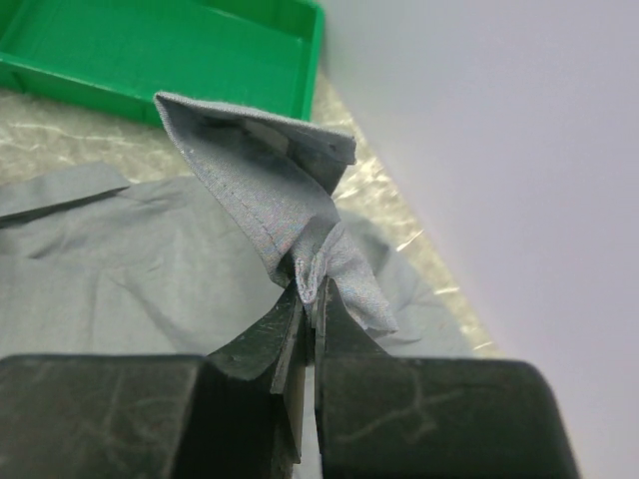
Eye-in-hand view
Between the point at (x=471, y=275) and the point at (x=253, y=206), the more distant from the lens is the point at (x=471, y=275).
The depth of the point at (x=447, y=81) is forty-three centimetres.
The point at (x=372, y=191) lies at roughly fifty-four centimetres from the camera.
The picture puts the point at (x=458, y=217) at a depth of forty-nine centimetres.
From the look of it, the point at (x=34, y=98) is forty-four centimetres from the camera.
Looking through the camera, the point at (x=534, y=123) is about thirty-seven centimetres away.
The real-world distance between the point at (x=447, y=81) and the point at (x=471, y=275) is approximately twenty-four centimetres.
